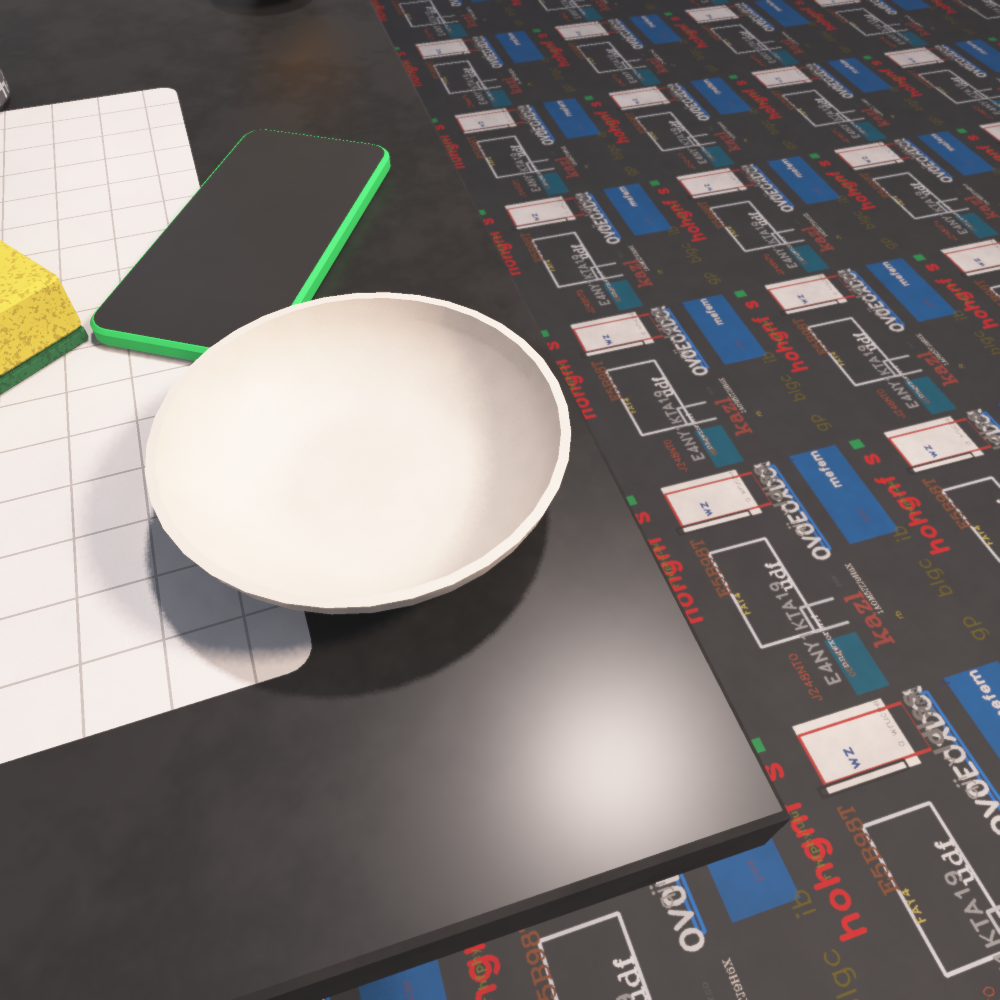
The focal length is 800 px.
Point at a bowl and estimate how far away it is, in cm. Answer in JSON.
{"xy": [358, 452], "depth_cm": 27.3}
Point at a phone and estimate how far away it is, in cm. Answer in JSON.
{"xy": [244, 243], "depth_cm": 33.7}
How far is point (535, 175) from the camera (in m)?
1.746
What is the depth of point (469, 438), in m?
0.276
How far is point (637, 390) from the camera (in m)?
1.346
